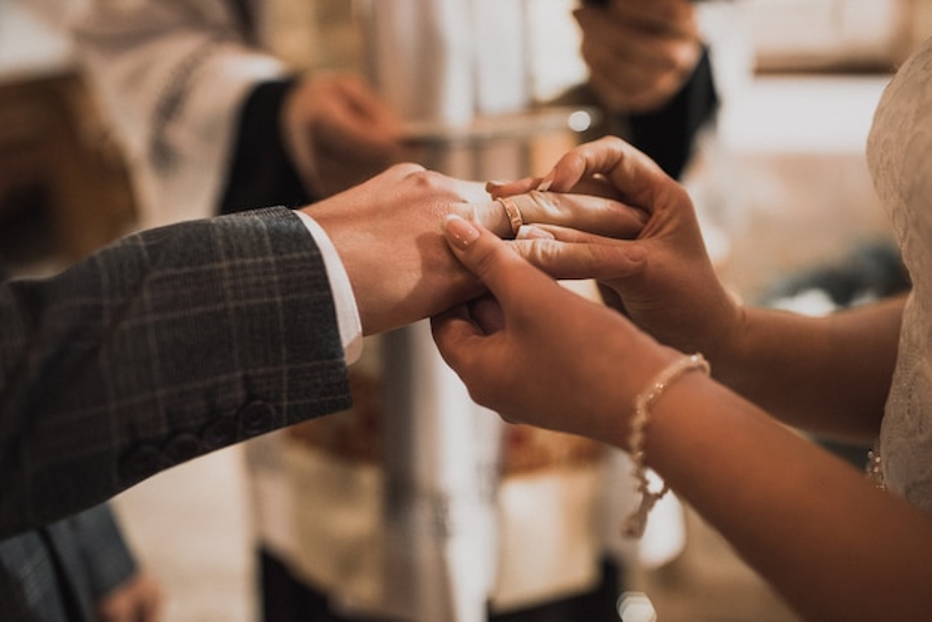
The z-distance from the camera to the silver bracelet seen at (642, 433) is 59.9 centimetres.
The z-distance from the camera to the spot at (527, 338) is 62.8 centimetres.
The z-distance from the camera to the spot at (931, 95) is 63.8 centimetres.
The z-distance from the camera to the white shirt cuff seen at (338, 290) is 67.9 centimetres.
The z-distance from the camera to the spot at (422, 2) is 97.1 centimetres.
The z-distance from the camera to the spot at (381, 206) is 71.4 centimetres.
